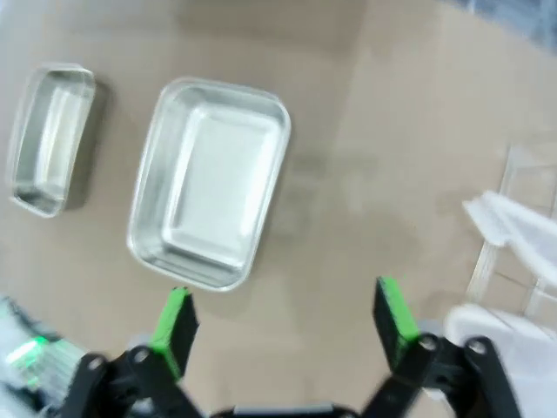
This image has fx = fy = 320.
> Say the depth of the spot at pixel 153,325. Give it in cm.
35.6 centimeters
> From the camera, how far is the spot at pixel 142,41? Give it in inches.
13.1 inches
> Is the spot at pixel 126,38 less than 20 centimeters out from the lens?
no
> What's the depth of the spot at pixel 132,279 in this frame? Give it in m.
0.355 meters
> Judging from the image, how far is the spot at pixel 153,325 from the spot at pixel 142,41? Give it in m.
0.357 meters
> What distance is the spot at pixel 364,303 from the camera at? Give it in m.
0.318 meters
